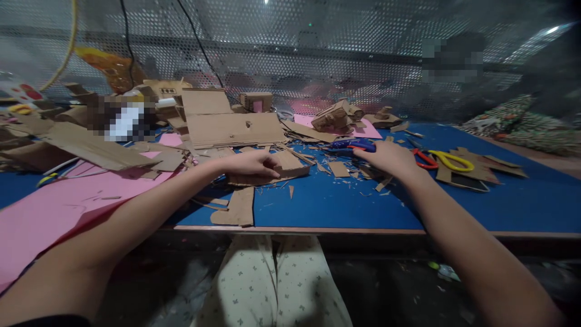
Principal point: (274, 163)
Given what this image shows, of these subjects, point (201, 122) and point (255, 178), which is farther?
point (201, 122)

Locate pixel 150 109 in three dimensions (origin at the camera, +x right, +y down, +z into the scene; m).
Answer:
(-0.408, -0.235, 0.475)

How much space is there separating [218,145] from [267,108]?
0.962 ft

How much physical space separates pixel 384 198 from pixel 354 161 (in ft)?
0.45

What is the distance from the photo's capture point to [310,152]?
0.41m

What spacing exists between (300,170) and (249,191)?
11.7 cm

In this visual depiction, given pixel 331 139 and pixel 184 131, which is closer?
pixel 184 131

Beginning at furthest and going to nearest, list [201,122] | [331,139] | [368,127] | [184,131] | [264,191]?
[368,127] > [331,139] > [184,131] > [201,122] > [264,191]

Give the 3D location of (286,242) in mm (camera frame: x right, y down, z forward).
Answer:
(44, 379, 521)

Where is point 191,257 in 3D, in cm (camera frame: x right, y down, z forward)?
(-48.1, 72.2, 83.4)

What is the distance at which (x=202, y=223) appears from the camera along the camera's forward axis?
0.741ft

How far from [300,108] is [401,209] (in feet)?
2.31

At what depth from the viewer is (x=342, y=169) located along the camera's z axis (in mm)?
345

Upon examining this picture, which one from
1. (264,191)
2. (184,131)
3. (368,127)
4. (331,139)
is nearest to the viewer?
(264,191)

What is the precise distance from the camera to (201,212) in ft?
0.78

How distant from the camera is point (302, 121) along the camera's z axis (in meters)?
0.58

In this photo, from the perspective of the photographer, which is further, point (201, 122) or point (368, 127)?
point (368, 127)

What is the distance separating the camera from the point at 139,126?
1.478ft

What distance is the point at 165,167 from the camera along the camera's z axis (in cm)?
29.9

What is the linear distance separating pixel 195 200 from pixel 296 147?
304 mm

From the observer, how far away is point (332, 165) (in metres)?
0.36

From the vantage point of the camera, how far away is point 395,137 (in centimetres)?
53.4

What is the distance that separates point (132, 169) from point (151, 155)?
0.177ft
